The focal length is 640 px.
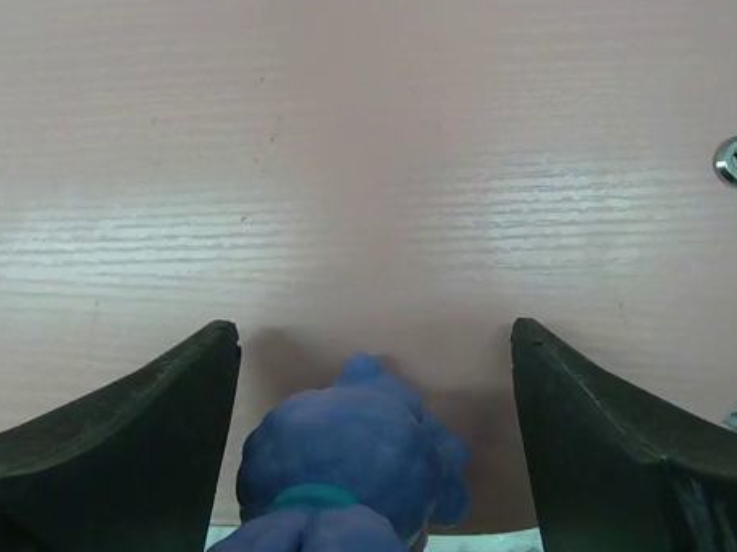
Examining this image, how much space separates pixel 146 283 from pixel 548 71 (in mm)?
116

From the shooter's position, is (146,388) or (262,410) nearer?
(146,388)

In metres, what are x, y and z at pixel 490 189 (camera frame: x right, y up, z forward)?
(0.030, 0.021, 0.154)

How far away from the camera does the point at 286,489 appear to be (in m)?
0.112

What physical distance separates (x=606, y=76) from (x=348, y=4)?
2.72 inches

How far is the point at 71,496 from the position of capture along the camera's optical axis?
7.6 centimetres

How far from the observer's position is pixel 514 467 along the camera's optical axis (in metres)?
0.149

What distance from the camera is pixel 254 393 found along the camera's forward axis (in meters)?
0.160

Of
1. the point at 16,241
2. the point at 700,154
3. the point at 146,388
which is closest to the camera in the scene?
the point at 146,388

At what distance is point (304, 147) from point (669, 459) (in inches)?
4.71

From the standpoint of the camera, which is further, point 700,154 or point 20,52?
point 20,52

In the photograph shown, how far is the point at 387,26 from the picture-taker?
162mm

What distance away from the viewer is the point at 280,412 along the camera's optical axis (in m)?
0.124

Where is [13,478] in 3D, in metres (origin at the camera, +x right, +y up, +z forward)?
(-0.035, -0.020, 0.065)

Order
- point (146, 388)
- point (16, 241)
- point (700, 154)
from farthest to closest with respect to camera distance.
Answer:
point (16, 241) > point (700, 154) > point (146, 388)

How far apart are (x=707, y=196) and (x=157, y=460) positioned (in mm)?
131

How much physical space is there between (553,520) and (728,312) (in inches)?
2.78

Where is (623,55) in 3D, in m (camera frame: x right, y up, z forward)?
(0.063, 0.055, 0.152)

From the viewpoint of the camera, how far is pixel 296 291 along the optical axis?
0.160 meters

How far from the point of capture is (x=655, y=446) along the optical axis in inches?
2.91

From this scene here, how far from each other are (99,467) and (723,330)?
13.2cm

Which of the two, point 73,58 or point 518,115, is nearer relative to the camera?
point 518,115

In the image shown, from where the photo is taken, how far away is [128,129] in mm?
170
